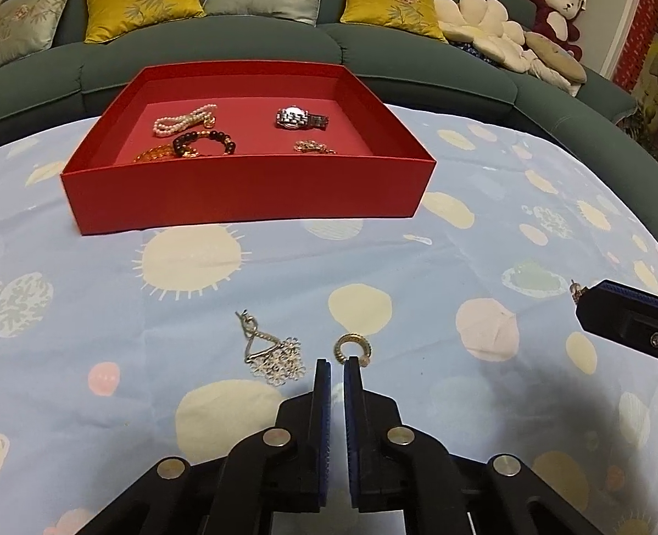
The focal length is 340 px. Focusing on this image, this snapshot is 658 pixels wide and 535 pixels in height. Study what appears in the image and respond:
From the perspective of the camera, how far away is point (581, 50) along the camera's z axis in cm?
135.3

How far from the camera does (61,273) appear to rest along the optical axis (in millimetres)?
162

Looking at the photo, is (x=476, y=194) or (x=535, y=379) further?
(x=476, y=194)

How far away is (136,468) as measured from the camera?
0.346 ft

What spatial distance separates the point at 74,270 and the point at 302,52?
0.84m

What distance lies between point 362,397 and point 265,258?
11.8 cm

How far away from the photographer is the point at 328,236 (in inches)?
8.52

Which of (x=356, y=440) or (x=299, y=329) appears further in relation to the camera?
(x=299, y=329)

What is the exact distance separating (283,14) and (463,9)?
2.798 ft

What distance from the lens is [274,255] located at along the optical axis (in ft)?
0.65

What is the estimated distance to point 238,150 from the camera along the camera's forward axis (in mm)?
277

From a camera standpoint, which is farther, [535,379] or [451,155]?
[451,155]

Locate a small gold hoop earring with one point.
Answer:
(351, 346)

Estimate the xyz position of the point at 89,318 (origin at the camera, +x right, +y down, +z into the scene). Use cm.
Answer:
(-12.8, 2.5, 14.7)

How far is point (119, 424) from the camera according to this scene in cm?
11.6

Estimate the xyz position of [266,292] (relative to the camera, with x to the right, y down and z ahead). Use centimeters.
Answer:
(-3.3, 1.3, 17.9)

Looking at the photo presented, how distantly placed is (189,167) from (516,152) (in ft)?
1.39

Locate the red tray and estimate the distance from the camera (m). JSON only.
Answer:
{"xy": [246, 194], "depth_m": 0.199}

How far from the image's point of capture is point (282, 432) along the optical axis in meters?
0.08
